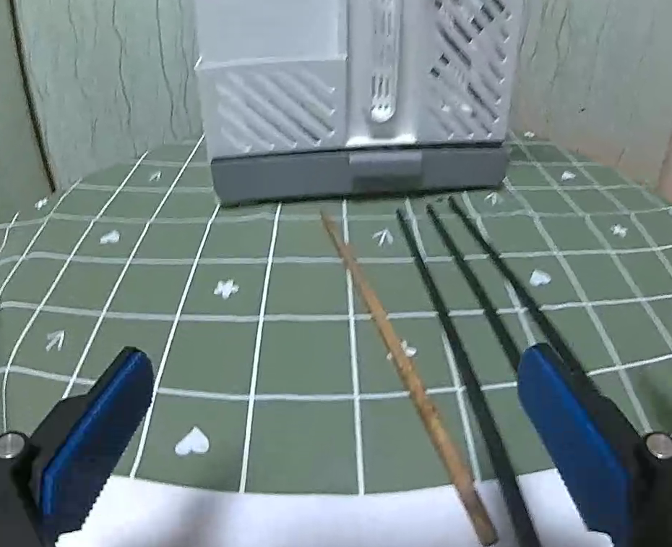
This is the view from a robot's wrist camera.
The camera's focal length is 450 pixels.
- Okay, the spot at pixel (211, 416) versus the spot at pixel (491, 4): which one's closer to the camera?
- The spot at pixel (211, 416)
- Is the spot at pixel (141, 113) less than 34 centimetres from the camera? (Y/N)
- N
- Is the spot at pixel (147, 6) nearer the camera than the spot at pixel (10, 326) is? (Y/N)
- N
- which is nearer, the spot at pixel (342, 351) or the spot at pixel (355, 454)
- The spot at pixel (355, 454)
